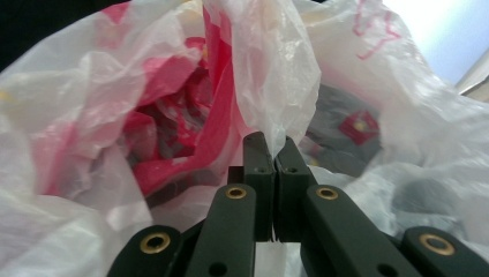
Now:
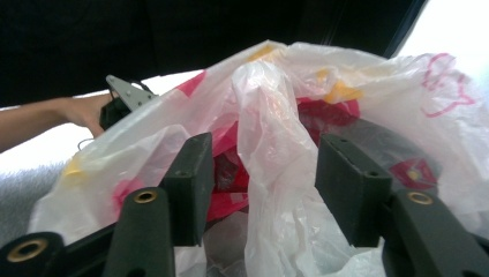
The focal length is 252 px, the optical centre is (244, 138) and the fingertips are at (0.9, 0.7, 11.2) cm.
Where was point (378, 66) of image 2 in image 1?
[313, 10]
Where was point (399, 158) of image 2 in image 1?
[345, 114]
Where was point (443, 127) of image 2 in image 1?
[375, 65]
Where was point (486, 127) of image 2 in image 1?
[411, 58]
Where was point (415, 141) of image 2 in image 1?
[355, 92]
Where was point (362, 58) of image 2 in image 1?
[298, 2]
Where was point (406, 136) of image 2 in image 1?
[346, 89]
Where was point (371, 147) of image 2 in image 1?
[320, 107]
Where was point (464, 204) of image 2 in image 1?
[403, 139]
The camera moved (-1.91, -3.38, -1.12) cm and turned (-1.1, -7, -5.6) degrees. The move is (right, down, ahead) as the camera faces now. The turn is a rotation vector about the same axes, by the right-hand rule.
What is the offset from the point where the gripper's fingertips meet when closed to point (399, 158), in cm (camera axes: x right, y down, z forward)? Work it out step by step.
Same point in image 1: (345, 114)
Lens distortion: small
Corrected for the turn = (345, 114) rotated by (1.1, 7, 5.6) degrees = (385, 120)
Parallax in y = 120 − 158 = -38 px
Pixels from centre = 120 − 138 = -18 px
Depth = (focal length × move down − pixels from centre × move ahead) ÷ parallax = (252 × (-3.38) − (-18) × (-1.12)) ÷ (-38) = (-851.76 − 20.16) ÷ (-38) = -871.92 ÷ (-38) = 22.9 cm
Right of the camera ≈ 14.3 cm
Down from the camera ≈ 1.9 cm
From the fingertips = (right, down, depth) − fingertips = (14.3, 1.9, 22.9) − (0.9, 0.7, 11.2) = (13.4, 1.2, 11.7) cm
Would closing now pinch that exact spot? no
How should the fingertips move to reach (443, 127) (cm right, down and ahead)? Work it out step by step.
Same point in image 1: (375, 65)
Lens distortion: small
Corrected for the turn = (375, 65) rotated by (1.1, 7, 5.6) degrees = (425, 70)
Parallax in y = 70 − 127 = -57 px
Pixels from centre = 70 − 138 = -68 px
Depth = (focal length × move down − pixels from centre × move ahead) ÷ parallax = (252 × (-3.38) − (-68) × (-1.12)) ÷ (-57) = (-851.76 − 76.16) ÷ (-57) = -927.92 ÷ (-57) = 16.3 cm
Right of the camera ≈ 13.1 cm
Down from the camera ≈ -0.7 cm
From the fingertips = (right, down, depth) − fingertips = (13.1, -0.7, 16.3) − (0.9, 0.7, 11.2) = (12.2, -1.4, 5.1) cm
Would closing now pinch that exact spot? no
